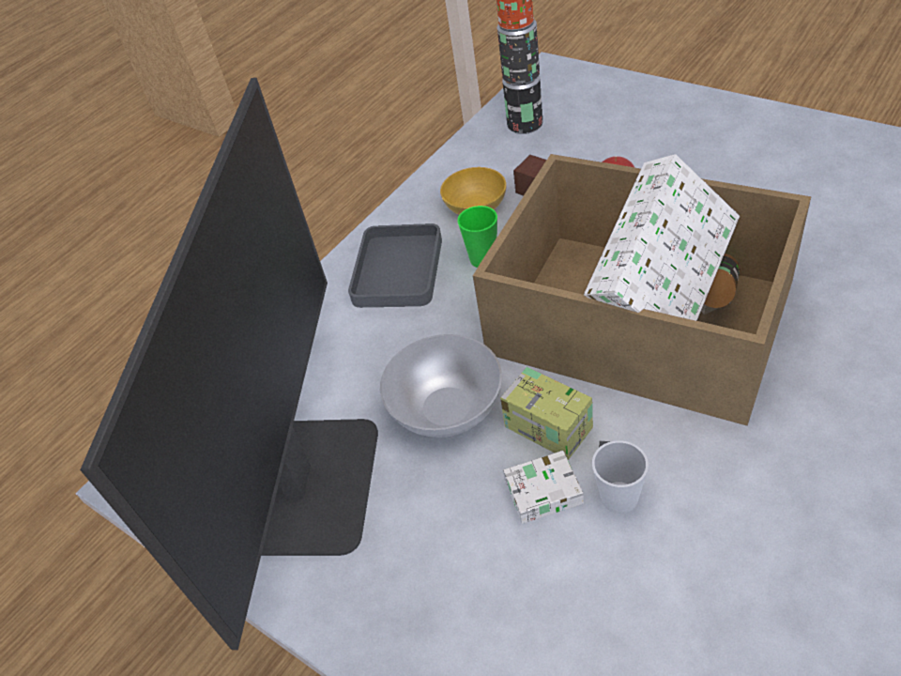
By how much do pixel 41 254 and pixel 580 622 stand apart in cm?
232.4

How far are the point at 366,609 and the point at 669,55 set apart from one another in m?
2.499

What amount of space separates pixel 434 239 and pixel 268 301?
0.527 m

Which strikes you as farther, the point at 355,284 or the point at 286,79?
the point at 286,79

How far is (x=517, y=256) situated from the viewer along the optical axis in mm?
1286

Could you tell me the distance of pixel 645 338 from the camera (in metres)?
1.109

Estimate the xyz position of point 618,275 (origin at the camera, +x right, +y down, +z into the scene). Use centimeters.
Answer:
(21.8, -8.1, 107.3)

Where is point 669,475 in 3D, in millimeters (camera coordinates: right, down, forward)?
(293, 184, 1109)

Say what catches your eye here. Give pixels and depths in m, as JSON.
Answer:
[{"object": "bowl", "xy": [441, 385], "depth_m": 1.264}]

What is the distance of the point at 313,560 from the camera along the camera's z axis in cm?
109.8

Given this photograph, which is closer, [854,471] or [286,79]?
[854,471]

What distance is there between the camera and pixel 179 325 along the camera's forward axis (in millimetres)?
795

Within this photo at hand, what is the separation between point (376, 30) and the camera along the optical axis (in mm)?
3393

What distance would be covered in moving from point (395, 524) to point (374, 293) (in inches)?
17.87

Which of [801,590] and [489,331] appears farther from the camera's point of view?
[489,331]

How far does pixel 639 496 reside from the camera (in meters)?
1.076

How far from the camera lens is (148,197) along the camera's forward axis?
9.227 ft

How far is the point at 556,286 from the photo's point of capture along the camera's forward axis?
137.5 centimetres
